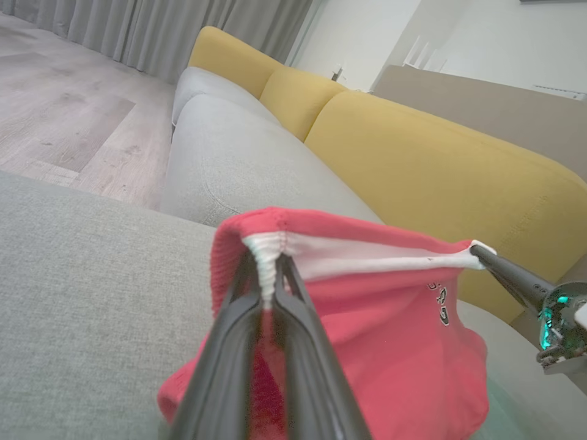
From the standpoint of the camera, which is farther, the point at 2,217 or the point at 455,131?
the point at 455,131

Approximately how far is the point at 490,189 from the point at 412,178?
226 millimetres

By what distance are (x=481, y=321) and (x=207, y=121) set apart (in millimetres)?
839

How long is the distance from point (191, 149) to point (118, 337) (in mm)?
646

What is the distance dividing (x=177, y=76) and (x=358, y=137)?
105.51 inches

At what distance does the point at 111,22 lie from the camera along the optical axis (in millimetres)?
2712

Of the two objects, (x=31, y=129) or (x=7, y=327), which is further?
(x=31, y=129)

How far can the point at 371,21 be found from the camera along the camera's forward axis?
6.691ft

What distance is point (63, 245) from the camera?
19.3cm

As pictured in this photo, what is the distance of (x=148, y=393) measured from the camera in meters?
0.139

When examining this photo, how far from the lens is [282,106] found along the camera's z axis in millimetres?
1979

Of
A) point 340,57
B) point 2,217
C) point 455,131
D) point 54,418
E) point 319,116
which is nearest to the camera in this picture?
point 54,418

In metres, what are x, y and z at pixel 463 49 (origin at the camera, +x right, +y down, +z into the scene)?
(0.904, -0.907, 1.683)

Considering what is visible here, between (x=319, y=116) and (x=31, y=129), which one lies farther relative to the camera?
(x=319, y=116)

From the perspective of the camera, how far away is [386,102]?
1231 mm

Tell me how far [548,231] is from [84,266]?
83.3 centimetres

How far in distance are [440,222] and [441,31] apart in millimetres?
1524

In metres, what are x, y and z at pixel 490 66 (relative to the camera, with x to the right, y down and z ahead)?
(0.942, -0.737, 1.519)

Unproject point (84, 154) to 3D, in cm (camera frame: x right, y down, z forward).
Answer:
(-78.2, -24.9, 105.3)

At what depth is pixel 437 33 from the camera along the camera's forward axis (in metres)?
1.758

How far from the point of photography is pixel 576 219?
67.4 centimetres

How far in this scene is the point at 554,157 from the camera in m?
0.917

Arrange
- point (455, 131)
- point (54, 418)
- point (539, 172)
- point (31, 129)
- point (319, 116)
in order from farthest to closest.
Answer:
point (319, 116) > point (31, 129) > point (455, 131) > point (539, 172) > point (54, 418)
